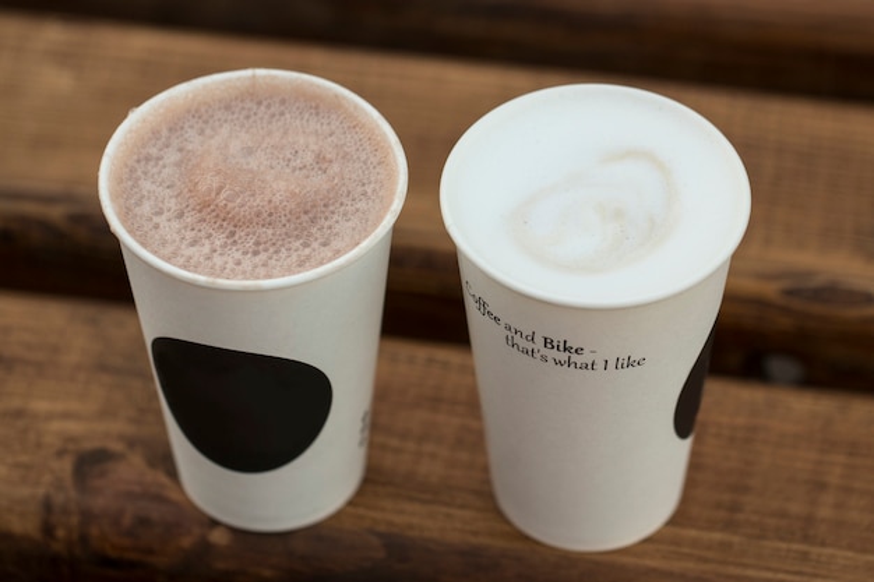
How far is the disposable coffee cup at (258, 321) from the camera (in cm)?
61.1
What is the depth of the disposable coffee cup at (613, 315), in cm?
59.7
